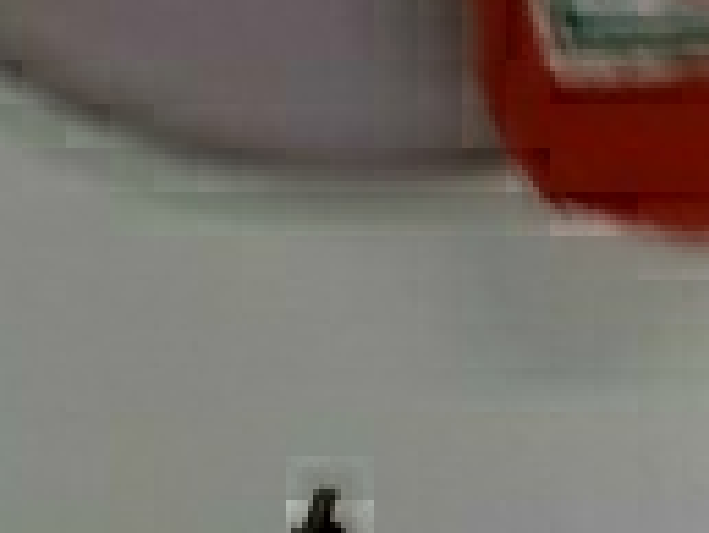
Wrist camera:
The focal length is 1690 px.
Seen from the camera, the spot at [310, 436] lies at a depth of 298 millimeters.
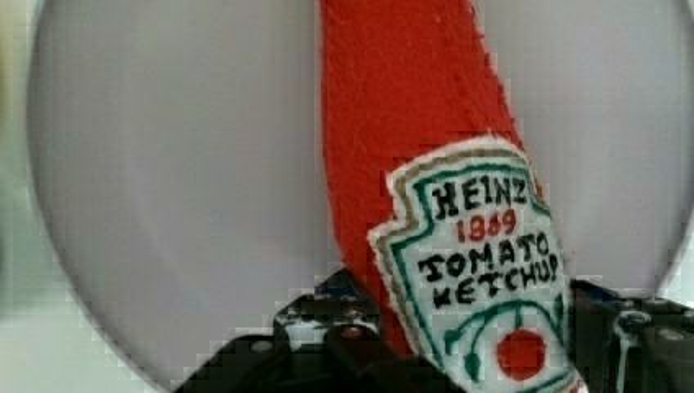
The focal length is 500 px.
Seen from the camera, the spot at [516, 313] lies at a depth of 142 millimeters.
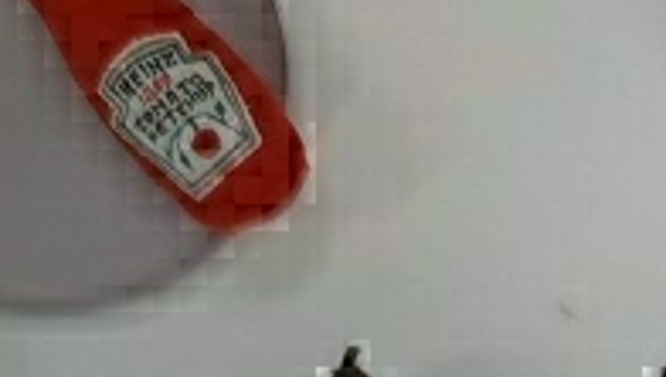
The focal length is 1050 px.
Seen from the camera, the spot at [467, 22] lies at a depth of 545 millimeters.
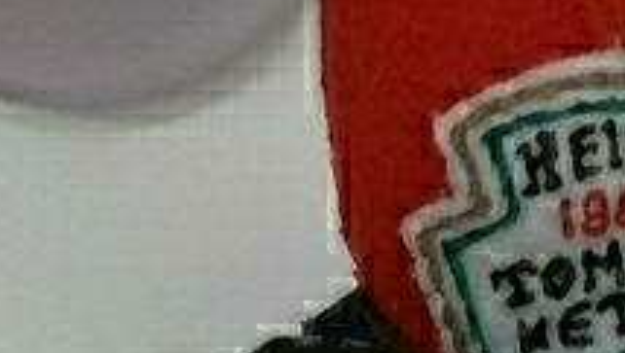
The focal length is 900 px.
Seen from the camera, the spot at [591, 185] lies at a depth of 125 millimeters.
